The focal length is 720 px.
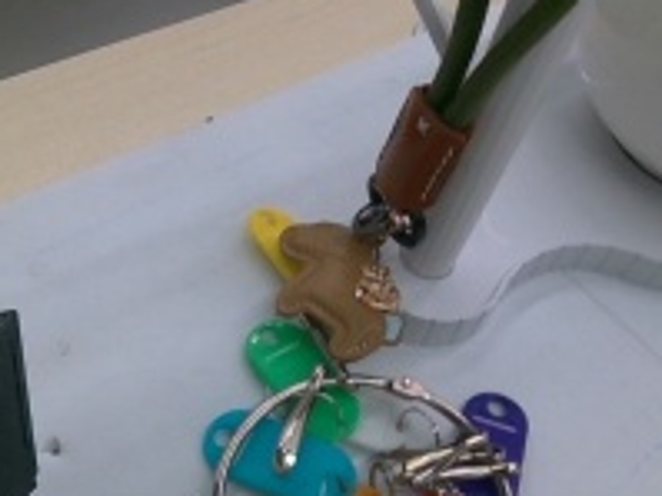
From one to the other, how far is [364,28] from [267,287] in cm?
19.2

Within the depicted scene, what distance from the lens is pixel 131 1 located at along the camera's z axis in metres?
1.357

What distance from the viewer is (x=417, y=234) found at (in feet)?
0.769

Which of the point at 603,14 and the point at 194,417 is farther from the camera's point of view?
the point at 603,14

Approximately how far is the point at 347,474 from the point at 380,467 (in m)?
0.011

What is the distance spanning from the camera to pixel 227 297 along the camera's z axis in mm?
246

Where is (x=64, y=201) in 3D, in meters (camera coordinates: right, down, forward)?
(-0.096, -0.017, 0.257)

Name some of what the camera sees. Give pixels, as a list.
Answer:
- green strap (503,4)

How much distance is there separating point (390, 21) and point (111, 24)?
1044mm

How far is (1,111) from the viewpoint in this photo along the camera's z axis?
0.303 meters

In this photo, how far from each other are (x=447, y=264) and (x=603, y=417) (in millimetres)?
75

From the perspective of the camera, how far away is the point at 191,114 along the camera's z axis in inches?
12.72

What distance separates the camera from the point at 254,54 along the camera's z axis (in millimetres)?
357

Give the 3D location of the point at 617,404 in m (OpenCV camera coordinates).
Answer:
(0.099, 0.055, 0.251)

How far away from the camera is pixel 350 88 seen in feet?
1.079

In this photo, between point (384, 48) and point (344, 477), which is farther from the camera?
point (384, 48)

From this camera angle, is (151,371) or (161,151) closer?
(151,371)

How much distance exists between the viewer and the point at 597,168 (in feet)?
1.001
